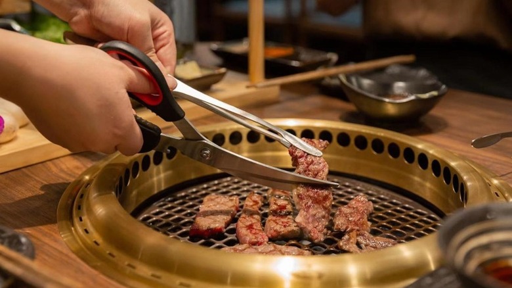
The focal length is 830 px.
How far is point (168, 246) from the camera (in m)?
0.634
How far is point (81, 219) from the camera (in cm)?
69.2
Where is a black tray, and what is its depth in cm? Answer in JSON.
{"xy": [273, 64], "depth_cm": 115.0}
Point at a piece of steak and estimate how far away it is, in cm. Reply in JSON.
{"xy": [312, 194], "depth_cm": 72.3}
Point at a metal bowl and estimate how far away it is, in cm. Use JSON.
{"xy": [393, 93], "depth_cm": 95.2}
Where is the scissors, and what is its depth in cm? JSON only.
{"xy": [195, 137], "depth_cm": 73.0}
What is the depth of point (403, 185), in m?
0.815
